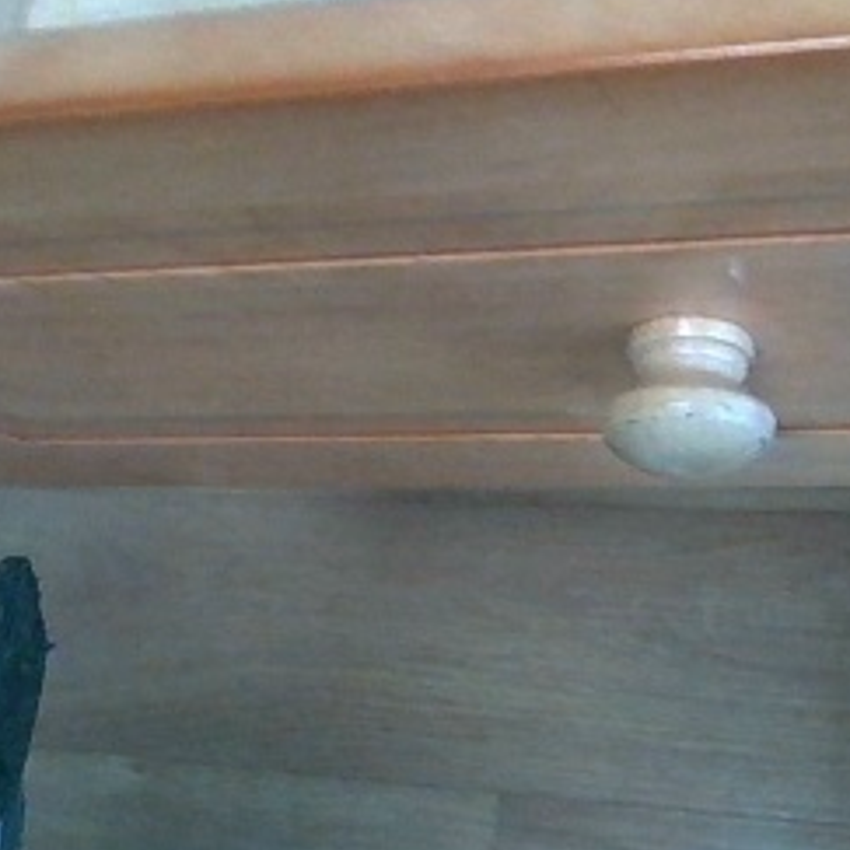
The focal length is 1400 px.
Input: What width must the gripper clear to close on the round knob located at (687, 421)?
Output: The round knob located at (687, 421) is approximately 18 mm in width.
